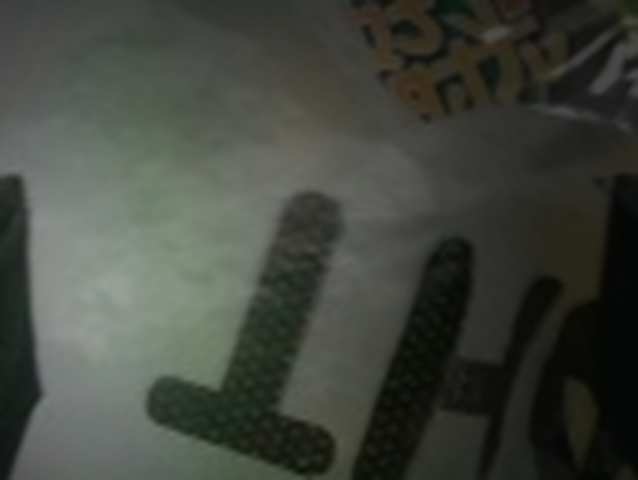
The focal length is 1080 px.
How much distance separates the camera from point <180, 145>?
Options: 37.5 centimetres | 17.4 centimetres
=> 17.4 centimetres
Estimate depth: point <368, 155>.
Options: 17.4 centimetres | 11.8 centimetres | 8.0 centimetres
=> 17.4 centimetres
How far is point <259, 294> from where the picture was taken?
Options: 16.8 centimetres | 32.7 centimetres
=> 16.8 centimetres
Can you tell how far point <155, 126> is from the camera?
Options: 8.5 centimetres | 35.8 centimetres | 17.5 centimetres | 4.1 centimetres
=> 17.5 centimetres
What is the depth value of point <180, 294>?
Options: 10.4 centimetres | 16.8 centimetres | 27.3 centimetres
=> 16.8 centimetres
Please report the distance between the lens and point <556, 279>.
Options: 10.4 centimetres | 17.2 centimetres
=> 17.2 centimetres
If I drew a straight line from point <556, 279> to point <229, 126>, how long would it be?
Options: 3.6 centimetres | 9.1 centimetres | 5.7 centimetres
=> 5.7 centimetres
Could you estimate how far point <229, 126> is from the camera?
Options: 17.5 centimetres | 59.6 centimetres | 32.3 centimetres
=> 17.5 centimetres
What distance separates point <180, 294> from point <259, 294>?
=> 1.2 centimetres.
